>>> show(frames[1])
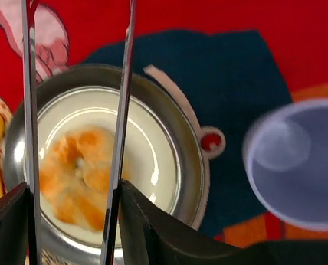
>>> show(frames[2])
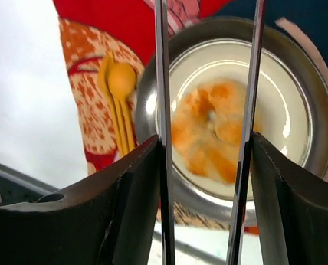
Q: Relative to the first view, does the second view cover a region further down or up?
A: Down
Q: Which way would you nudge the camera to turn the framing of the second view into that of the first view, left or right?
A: Right
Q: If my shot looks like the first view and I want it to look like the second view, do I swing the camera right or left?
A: Left
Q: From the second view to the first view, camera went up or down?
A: Up
